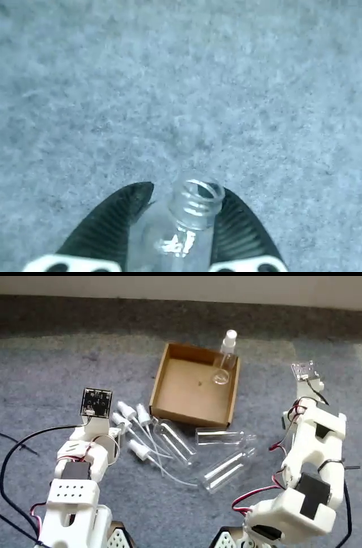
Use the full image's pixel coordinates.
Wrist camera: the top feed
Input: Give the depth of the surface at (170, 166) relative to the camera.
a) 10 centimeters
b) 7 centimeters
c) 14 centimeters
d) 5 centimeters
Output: c) 14 centimeters
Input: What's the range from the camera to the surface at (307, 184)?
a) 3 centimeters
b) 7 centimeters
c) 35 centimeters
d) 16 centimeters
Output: d) 16 centimeters
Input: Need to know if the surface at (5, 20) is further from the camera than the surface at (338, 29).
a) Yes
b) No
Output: b) No
